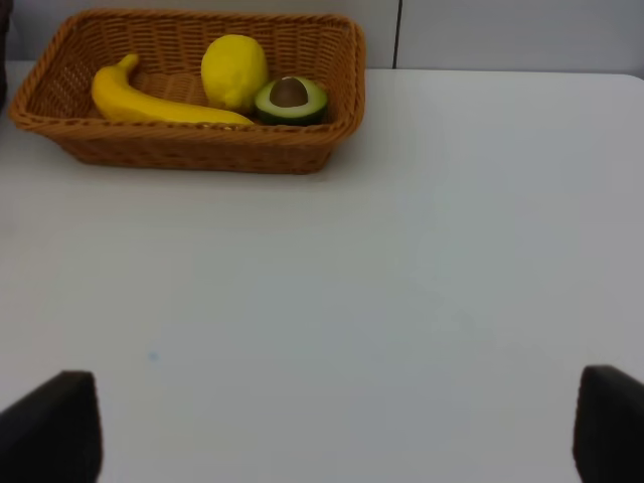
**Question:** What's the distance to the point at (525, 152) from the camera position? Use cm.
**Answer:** 57.1

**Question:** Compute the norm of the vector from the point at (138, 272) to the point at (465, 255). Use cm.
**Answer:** 25.7

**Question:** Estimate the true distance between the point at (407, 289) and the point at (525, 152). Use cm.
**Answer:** 20.8

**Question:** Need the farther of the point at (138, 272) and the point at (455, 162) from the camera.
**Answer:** point at (455, 162)

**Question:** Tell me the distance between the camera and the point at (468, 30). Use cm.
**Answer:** 63.6

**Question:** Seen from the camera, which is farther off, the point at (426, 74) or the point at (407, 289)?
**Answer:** point at (426, 74)

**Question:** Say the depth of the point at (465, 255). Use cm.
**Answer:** 48.3

